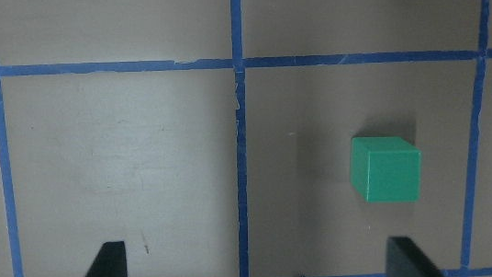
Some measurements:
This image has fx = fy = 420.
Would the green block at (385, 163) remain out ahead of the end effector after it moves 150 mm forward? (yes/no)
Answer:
yes
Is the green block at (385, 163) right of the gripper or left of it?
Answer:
right
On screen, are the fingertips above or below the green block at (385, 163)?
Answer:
below
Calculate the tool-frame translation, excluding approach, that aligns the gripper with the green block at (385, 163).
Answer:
right by 140 mm / down by 29 mm
